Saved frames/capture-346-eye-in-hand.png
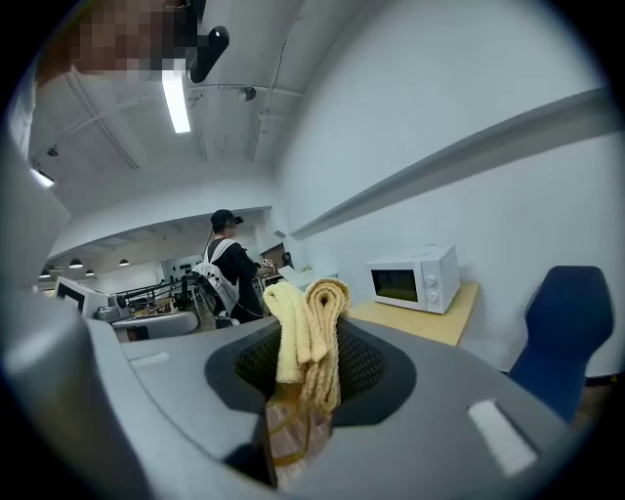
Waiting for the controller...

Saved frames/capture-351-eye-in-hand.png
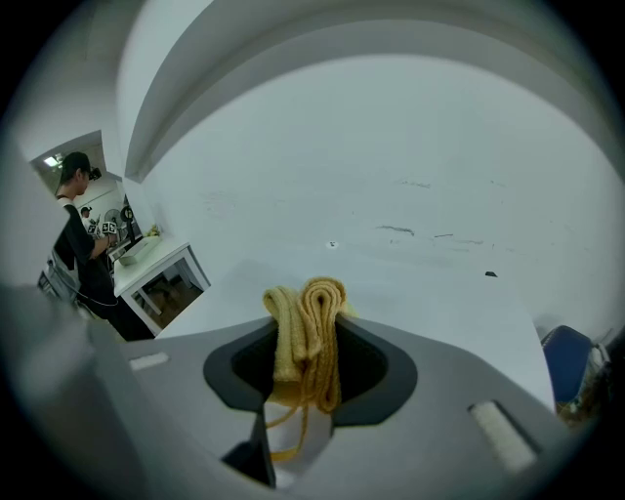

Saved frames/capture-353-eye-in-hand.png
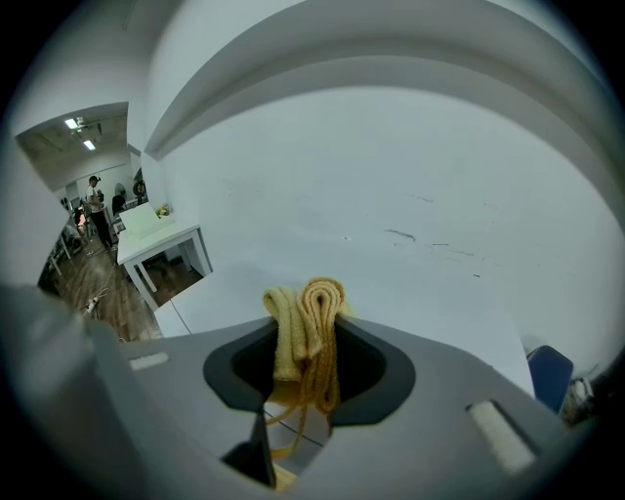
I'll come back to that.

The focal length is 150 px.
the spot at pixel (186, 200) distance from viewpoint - 92.6 cm.
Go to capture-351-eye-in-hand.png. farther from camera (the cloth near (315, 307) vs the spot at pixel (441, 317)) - The spot at pixel (441, 317).
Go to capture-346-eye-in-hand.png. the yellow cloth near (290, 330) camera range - 8.7 cm.
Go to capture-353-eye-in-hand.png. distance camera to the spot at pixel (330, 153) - 34.5 cm.
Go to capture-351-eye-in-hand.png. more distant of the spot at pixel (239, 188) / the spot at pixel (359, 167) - The spot at pixel (239, 188).
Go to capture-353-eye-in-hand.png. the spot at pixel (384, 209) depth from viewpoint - 33.9 cm.
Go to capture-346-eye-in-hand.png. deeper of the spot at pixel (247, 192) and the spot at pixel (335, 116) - The spot at pixel (247, 192).
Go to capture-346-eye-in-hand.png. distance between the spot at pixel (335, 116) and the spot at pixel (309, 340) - 172.0 cm.
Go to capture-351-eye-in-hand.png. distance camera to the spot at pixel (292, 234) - 42.1 cm.
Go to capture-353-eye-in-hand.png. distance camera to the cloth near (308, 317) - 8.8 cm.
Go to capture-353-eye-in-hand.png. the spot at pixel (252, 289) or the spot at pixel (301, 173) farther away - The spot at pixel (252, 289).
